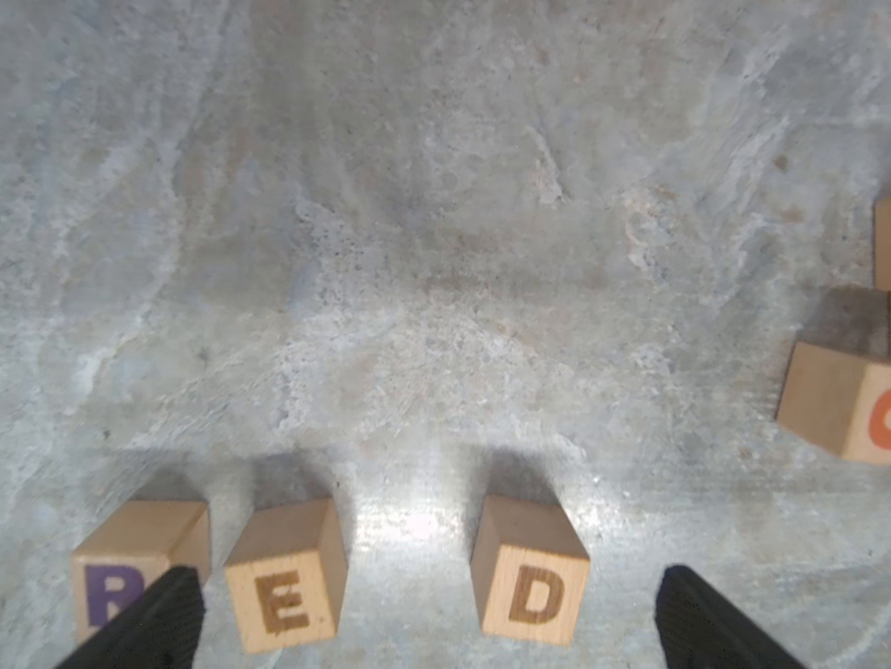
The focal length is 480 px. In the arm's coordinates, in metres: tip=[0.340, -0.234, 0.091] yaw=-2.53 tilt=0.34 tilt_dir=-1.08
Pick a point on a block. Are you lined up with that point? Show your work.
Block: at (529, 559)
Where the gripper would land: (423, 432)
Error right in the picture ≈ 0.032 m
Error up in the picture ≈ -0.029 m
Picture right, in the arm's axes = (cos(yaw), sin(yaw)) = (cos(-2.53), sin(-2.53)) = (-0.819, -0.574)
Picture up, in the arm's axes = (-sin(yaw), cos(yaw)) = (0.574, -0.819)
Move = error right · picture right + error up · picture up = 0.032 · (-0.819, -0.574) + (-0.029) · (0.574, -0.819) = (-0.043, 0.005) m
Target = tip + move = (0.340, -0.234) + (-0.043, 0.005) = (0.297, -0.229) m
Distance to move = √((-0.043)² + 0.005²) = 0.043 m
Lined up (within 0.02 m)? 0.043 ≥ 0.02, so no
